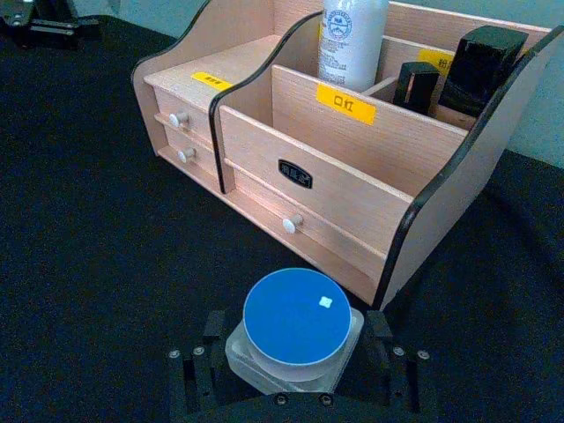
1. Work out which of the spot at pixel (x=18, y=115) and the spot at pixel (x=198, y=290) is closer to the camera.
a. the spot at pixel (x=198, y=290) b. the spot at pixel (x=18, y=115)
a.
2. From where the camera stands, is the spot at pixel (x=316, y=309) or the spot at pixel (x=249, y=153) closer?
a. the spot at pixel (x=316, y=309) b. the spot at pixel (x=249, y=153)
a.
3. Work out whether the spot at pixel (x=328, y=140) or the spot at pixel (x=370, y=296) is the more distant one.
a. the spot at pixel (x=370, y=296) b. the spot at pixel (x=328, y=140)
b.
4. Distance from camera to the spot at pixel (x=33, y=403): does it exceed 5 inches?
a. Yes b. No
a.
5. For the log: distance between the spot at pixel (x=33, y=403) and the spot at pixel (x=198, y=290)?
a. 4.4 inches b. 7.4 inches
a.
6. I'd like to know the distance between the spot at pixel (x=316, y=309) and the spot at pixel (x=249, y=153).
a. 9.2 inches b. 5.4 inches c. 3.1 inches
b.
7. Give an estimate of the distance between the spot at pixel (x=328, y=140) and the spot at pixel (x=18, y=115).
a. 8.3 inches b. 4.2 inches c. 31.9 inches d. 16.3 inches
d.
